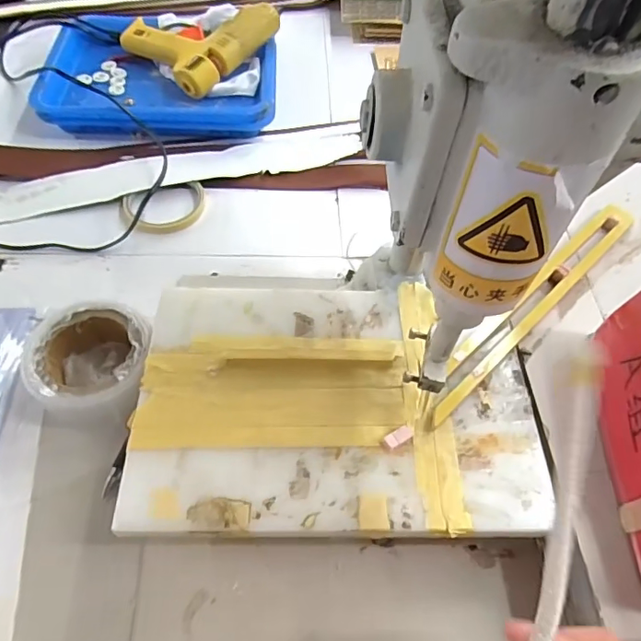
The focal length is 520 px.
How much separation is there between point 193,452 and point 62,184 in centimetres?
38.5

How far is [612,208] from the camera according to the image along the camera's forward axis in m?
0.50

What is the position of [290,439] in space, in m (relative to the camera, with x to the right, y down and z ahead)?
(-0.022, 0.086, 0.372)

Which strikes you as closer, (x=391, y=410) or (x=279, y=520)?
(x=279, y=520)

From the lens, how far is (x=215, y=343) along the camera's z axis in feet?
1.35

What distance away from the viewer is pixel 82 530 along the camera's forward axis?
0.38m

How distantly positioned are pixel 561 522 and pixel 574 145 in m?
0.16

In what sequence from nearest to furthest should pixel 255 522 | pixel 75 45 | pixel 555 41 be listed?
pixel 555 41
pixel 255 522
pixel 75 45

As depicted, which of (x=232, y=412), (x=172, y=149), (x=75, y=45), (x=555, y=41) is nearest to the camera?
(x=555, y=41)

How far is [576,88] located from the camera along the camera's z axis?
16.7cm

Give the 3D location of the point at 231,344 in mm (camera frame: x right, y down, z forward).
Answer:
(-71, 19, 411)

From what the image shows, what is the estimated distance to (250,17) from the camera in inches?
25.62

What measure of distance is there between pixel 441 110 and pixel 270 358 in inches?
9.73

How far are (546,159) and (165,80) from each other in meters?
0.61

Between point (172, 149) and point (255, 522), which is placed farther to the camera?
point (172, 149)

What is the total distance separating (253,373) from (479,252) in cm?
21.5

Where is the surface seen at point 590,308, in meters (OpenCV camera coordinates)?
(0.234, -0.010, 0.447)

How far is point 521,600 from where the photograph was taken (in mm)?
374

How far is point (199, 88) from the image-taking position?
0.63 metres

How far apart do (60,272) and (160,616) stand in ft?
1.09

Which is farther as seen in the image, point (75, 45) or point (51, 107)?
point (75, 45)

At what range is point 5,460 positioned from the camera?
41.1 cm

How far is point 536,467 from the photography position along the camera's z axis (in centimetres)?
37.0
